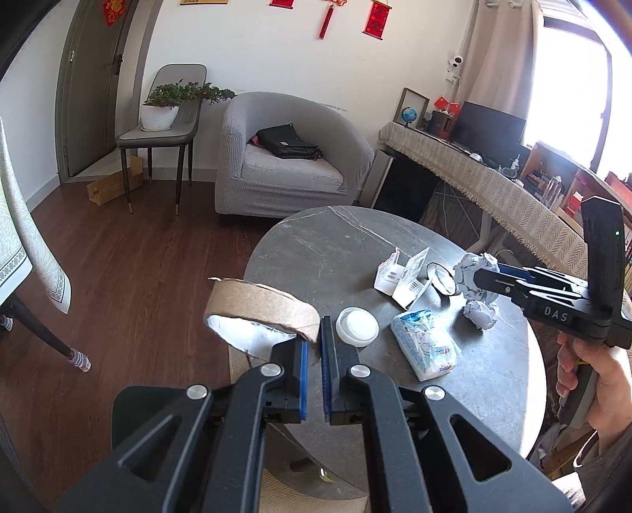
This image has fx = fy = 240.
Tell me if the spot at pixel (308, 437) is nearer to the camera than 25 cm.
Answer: Yes
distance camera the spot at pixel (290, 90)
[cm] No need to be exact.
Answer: Roughly 125 cm
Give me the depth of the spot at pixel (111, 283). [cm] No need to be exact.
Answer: Roughly 71 cm
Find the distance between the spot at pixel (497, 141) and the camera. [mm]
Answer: Roughly 1039 mm
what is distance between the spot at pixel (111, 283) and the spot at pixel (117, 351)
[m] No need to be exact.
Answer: Roughly 0.32 m
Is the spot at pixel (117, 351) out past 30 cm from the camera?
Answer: Yes
